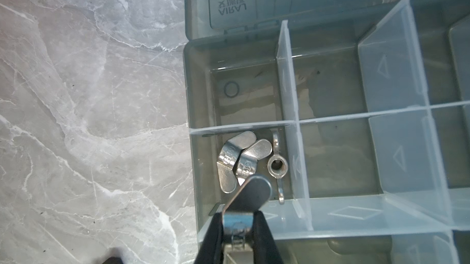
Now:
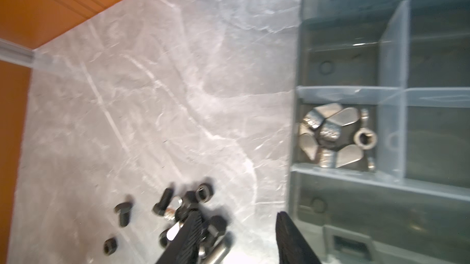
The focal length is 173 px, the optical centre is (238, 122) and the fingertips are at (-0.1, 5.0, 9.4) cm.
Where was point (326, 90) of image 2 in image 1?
[224, 129]
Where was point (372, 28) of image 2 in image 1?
[267, 43]
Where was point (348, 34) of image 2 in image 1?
[246, 51]
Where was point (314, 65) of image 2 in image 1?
[218, 87]
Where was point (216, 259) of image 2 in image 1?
out of view
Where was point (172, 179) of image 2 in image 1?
out of view
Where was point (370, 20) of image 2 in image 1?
[260, 38]
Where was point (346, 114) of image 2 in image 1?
[260, 146]
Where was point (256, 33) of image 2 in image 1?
[148, 52]
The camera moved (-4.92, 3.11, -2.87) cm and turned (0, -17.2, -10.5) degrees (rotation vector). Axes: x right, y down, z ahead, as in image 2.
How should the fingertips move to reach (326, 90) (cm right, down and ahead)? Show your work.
In image 1: (224, 129)
Lens distortion: small
Corrected for the turn = (224, 129) rotated by (0, 17.2, 10.5) degrees = (275, 131)
Shift in x = 275 - 326 = -51 px
Pixels from centre = 275 - 238 = 37 px
Depth = (focal length * move right - pixels from centre * move ahead) / shift = (173 * (-4.92) - 37 * (-2.87)) / (-51) = (-851.16 - (-106.19)) / (-51) = -744.97 / (-51) = 14.6 cm
Right of the camera: about 7.4 cm
Down from the camera: about -2.5 cm
From the fingertips = (right, down, depth) - fingertips = (7.4, -2.5, 14.6) - (-0.1, 5.0, 9.4) = (7.5, -7.5, 5.2) cm
Between the fingers? no
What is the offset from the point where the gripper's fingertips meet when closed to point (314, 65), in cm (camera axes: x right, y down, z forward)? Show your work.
In image 1: (218, 87)
Lens distortion: small
Corrected for the turn = (218, 87) rotated by (0, 17.2, 10.5) degrees = (277, 88)
Shift in x = 277 - 314 = -37 px
Pixels from centre = 277 - 238 = 39 px
Depth = (focal length * move right - pixels from centre * move ahead) / shift = (173 * (-4.92) - 39 * (-2.87)) / (-37) = (-851.16 - (-111.93)) / (-37) = -739.23 / (-37) = 20.0 cm
Right of the camera: about 8.8 cm
Down from the camera: about -6.2 cm
From the fingertips = (right, down, depth) - fingertips = (8.8, -6.2, 20.0) - (-0.1, 5.0, 9.4) = (8.9, -11.2, 10.6) cm
Between the fingers? no
